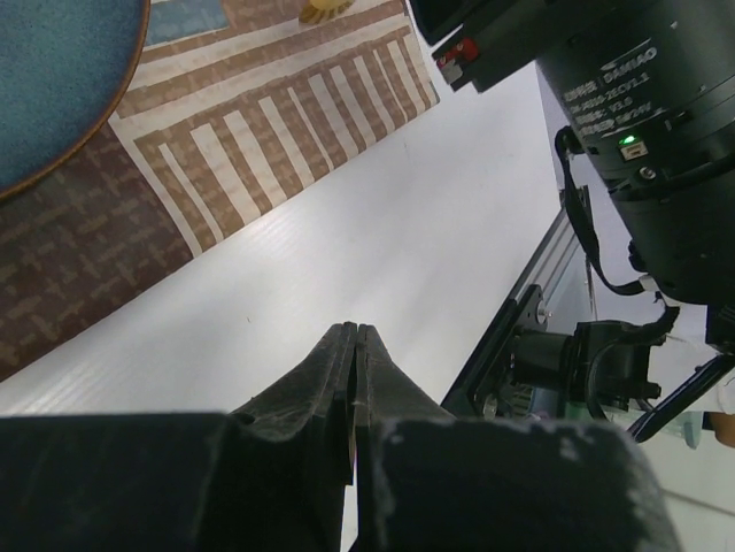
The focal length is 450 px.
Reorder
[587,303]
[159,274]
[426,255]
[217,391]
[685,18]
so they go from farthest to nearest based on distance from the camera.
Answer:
[587,303]
[426,255]
[217,391]
[159,274]
[685,18]

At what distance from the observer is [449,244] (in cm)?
40.2

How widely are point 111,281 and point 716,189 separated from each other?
222mm

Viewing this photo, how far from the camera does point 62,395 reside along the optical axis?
0.584 ft

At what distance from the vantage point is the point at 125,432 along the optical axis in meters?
0.03

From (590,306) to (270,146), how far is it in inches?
26.87

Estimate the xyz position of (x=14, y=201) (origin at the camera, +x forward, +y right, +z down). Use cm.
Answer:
(16.4, -13.2, -2.9)

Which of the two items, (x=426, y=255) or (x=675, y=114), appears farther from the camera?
(x=426, y=255)

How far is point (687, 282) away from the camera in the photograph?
0.16 m

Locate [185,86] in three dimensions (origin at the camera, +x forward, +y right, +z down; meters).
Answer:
(0.211, -0.089, -0.091)

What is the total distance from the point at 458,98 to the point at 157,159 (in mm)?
286

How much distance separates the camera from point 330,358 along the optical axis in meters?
0.11

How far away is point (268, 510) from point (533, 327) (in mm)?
532

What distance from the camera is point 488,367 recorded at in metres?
0.45

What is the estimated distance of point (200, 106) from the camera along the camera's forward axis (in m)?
0.22

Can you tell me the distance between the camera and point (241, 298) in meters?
0.24

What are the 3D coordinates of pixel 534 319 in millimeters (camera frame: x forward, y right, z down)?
(543, 196, 47)

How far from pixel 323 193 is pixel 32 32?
0.519ft

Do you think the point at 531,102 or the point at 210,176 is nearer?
the point at 210,176

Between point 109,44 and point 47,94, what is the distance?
29mm

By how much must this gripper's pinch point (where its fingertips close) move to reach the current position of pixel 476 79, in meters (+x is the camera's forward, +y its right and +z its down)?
(0.006, 0.040, -0.086)

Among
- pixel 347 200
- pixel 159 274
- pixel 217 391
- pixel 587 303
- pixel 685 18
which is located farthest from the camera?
pixel 587 303

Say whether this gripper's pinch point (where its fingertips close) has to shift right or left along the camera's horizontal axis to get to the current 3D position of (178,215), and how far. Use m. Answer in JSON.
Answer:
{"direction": "left", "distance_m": 0.085}

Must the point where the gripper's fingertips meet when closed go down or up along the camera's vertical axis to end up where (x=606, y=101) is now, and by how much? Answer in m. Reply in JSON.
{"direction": "up", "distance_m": 0.070}

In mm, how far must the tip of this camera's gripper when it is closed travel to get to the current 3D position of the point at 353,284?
159

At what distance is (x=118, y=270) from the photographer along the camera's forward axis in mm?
189

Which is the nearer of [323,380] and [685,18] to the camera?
[323,380]
